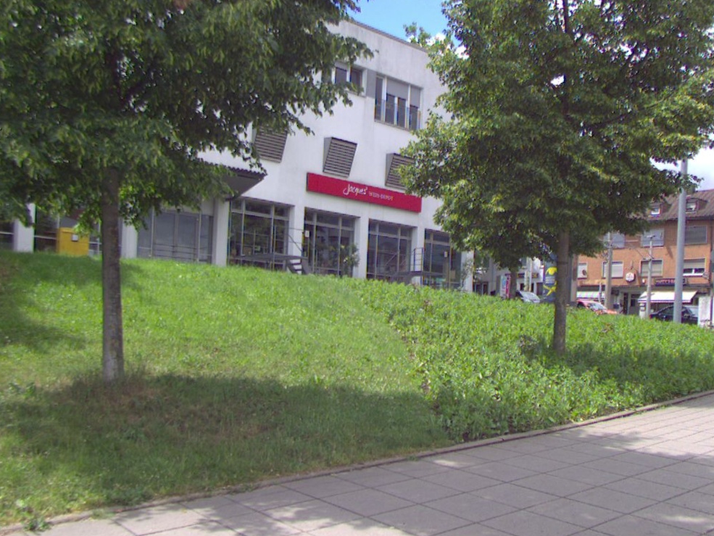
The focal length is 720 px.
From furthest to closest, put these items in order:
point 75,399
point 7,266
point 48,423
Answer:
1. point 7,266
2. point 75,399
3. point 48,423

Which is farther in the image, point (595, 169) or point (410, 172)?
point (410, 172)

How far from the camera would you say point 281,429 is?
648cm

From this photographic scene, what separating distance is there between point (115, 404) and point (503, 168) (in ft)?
24.3

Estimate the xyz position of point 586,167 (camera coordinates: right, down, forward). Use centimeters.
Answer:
(341, -142, 1090)

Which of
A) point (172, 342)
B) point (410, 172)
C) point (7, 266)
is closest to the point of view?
point (172, 342)

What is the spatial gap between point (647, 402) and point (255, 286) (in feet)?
31.4

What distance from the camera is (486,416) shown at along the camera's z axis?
7.32 meters

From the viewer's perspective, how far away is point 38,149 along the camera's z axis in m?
5.37

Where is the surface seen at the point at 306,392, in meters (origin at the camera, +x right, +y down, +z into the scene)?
(-0.56, 1.36, 8.06)

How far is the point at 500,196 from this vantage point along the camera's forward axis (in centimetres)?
1132

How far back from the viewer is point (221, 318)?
40.6 feet

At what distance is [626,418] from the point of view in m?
8.49

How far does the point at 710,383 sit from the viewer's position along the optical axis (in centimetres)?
1183

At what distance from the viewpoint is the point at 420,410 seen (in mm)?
7731

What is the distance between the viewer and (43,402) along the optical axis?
6.39 meters

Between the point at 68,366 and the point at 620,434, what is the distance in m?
5.83

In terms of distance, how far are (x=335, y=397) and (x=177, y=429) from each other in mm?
2113

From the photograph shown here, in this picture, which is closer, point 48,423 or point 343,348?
point 48,423

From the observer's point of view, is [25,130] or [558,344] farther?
[558,344]

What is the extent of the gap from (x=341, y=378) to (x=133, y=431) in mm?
3376

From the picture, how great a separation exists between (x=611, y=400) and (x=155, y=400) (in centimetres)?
598

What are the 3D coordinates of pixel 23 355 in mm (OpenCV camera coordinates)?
(-4090, 1029, 8713)
